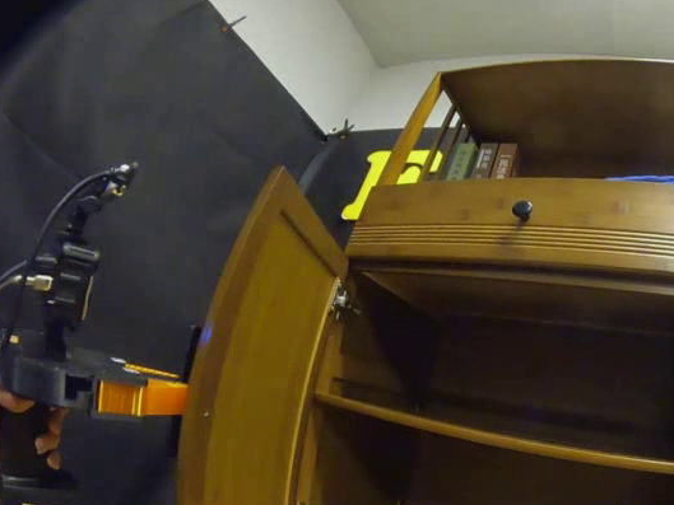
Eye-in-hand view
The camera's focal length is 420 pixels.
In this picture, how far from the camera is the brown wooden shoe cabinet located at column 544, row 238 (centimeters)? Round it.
46 centimetres
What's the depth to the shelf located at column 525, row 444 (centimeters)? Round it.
37 centimetres
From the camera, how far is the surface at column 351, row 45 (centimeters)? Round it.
229 centimetres
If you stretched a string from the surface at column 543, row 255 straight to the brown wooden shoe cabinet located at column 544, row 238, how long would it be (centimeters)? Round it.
3 centimetres
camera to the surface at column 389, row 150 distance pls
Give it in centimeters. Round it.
136 centimetres
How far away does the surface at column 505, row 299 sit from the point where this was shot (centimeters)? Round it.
58 centimetres
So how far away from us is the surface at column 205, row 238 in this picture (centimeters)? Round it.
117 centimetres
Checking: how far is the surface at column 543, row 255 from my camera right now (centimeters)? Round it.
44 centimetres
